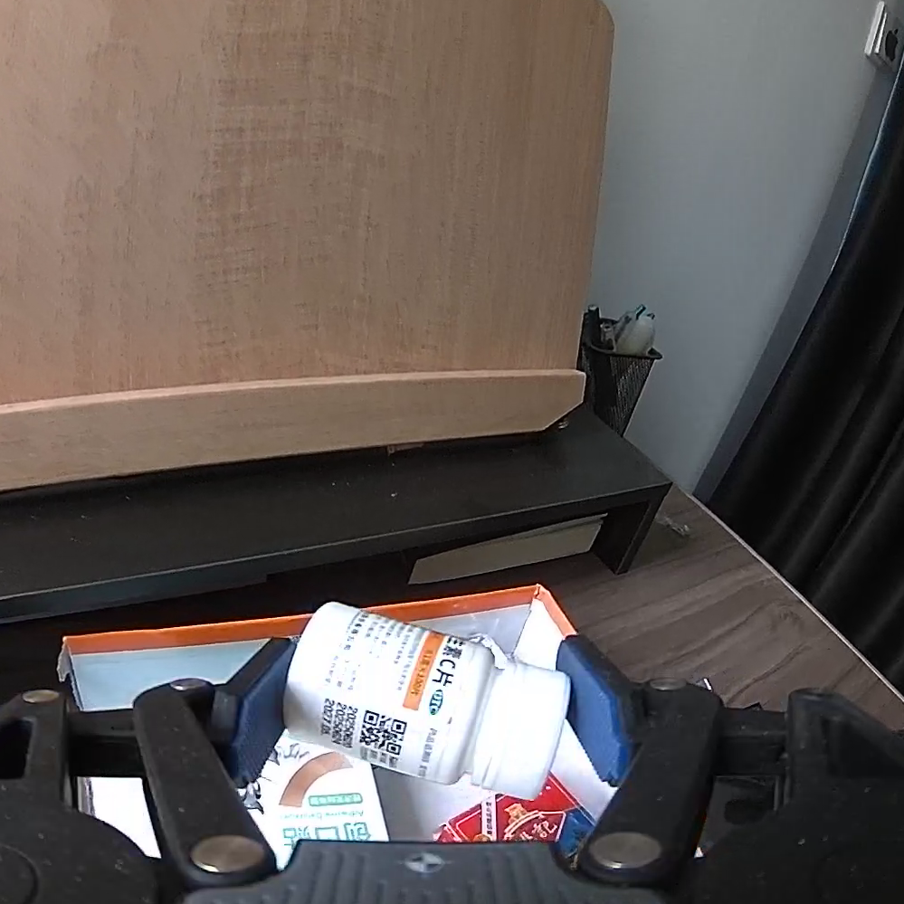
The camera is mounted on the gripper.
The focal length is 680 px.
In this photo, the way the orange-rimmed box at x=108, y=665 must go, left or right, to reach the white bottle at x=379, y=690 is right.
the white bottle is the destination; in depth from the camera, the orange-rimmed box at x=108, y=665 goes closer
